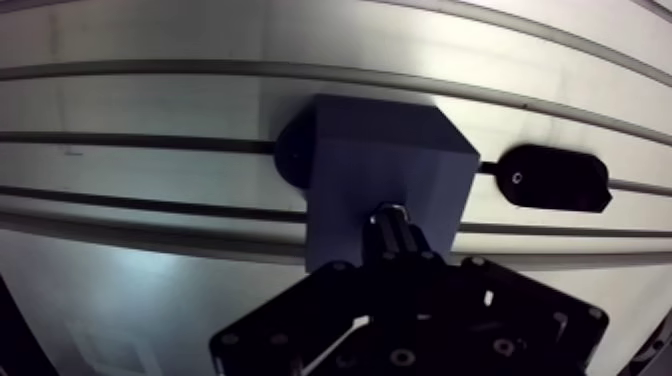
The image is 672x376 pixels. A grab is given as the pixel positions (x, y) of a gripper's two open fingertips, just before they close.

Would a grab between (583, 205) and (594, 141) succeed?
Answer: Yes

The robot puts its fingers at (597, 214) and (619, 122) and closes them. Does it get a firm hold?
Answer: No

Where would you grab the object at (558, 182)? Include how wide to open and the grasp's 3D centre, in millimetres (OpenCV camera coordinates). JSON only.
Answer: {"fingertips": [[549, 218], [565, 133]], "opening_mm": 70, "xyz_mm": [171, -10, 240]}

